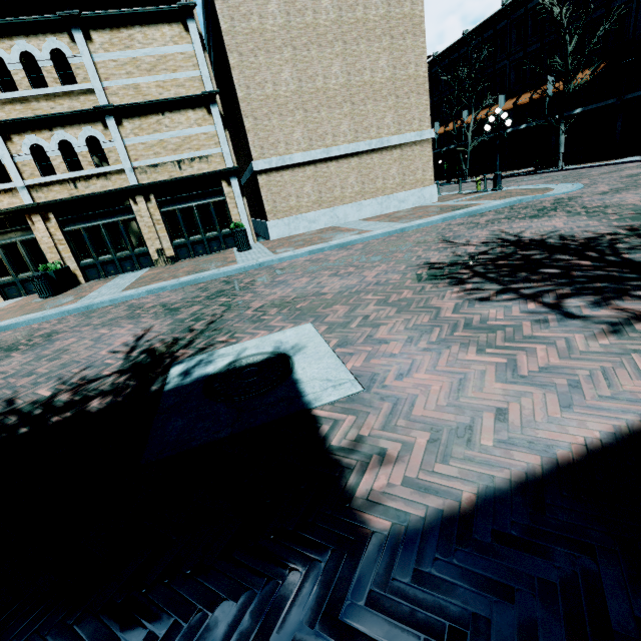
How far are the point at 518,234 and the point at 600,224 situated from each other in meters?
1.55

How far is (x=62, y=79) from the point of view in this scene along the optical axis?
1198 cm

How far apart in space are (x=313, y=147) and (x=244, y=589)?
645 inches

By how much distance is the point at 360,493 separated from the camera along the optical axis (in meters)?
2.06

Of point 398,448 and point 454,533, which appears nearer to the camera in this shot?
point 454,533

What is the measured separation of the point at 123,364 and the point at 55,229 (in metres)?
12.3

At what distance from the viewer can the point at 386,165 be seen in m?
16.2

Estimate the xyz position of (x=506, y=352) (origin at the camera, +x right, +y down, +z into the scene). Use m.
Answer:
(1.86, 0.32, 3.21)

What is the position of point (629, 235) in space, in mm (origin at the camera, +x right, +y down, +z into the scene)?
(5675, -1554, 5887)

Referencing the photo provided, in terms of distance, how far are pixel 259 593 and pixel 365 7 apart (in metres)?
19.4

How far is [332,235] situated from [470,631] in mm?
12360

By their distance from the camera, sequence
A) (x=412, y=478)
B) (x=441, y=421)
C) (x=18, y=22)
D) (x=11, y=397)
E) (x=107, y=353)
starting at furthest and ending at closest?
(x=18, y=22) → (x=107, y=353) → (x=11, y=397) → (x=441, y=421) → (x=412, y=478)

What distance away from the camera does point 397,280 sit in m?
6.07

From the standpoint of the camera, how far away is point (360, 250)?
948cm

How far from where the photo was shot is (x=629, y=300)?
145 inches

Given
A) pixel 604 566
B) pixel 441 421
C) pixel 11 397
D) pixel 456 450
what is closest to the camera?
pixel 604 566

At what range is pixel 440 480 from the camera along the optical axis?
6.68 ft

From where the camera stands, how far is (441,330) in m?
3.91

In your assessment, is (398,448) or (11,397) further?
(11,397)

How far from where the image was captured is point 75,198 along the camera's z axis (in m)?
12.9

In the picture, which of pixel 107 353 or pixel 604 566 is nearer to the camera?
pixel 604 566

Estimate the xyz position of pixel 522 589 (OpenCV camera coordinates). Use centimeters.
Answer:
(92, 122, 145)

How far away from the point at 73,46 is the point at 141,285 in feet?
31.0
